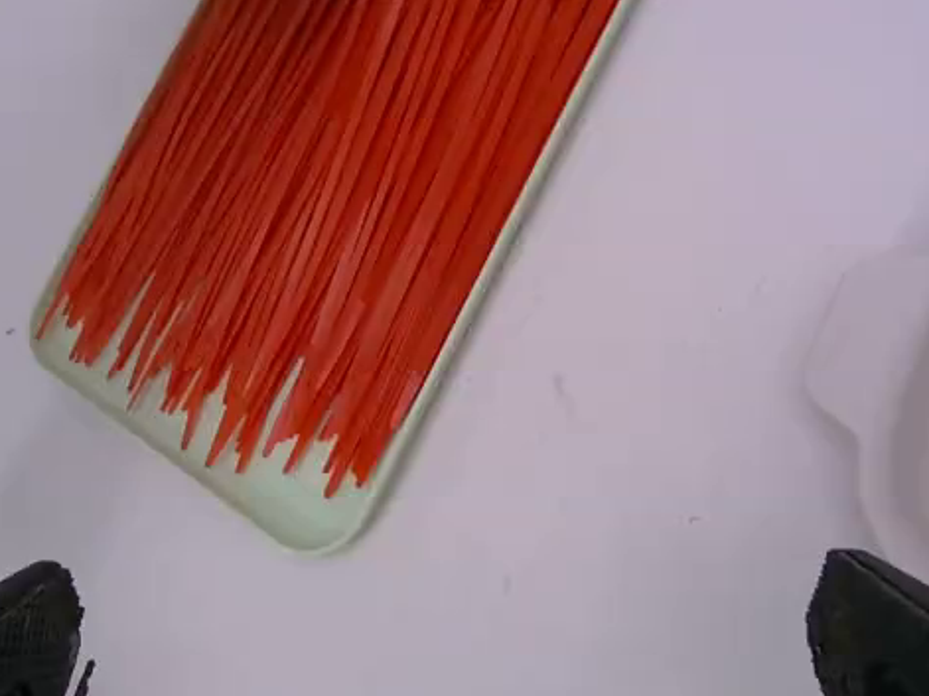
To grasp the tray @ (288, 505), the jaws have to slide left.
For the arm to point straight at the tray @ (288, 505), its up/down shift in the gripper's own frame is 0.17 m down.
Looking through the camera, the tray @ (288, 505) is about 0.36 m away.
